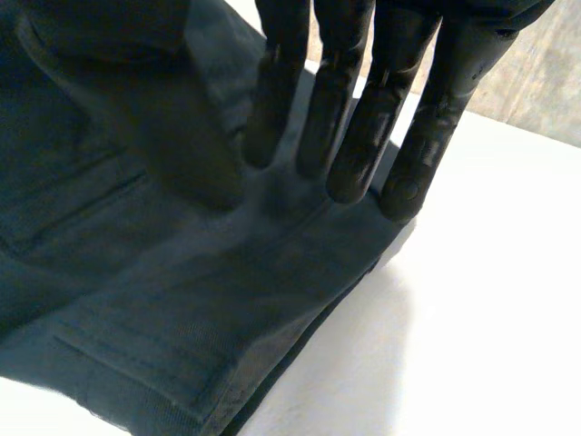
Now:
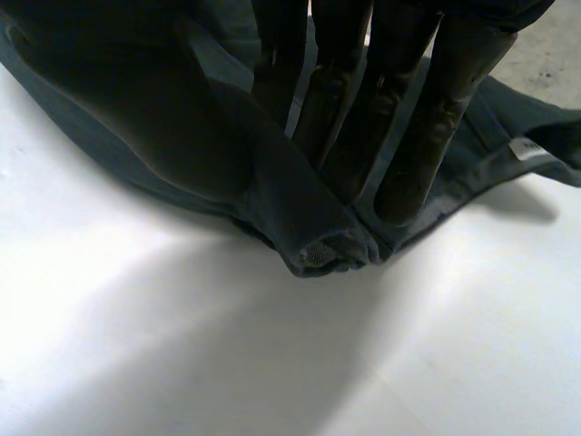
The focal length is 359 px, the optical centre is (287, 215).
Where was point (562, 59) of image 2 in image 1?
out of view
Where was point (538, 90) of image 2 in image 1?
out of view
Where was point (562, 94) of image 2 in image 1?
out of view
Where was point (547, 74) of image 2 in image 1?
out of view
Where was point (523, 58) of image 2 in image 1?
out of view
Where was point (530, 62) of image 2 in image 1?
out of view
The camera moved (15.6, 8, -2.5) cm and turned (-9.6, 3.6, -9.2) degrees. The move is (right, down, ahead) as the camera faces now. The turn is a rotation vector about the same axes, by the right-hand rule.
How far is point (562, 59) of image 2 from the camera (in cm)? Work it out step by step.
In image 1: out of view, so can't triangulate
Depth by eye ≈ 48.5 cm
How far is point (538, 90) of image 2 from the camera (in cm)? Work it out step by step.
In image 1: out of view, so can't triangulate
Depth by eye ≈ 51.1 cm
